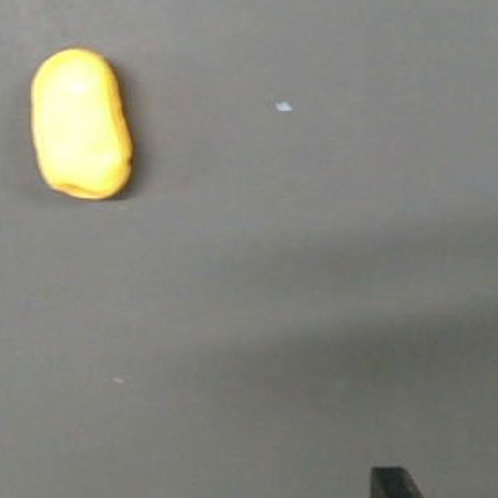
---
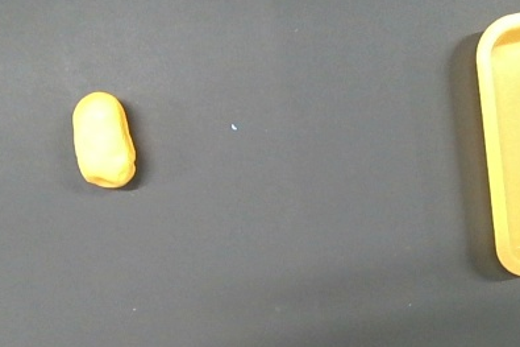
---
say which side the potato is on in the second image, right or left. left
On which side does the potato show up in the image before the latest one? left
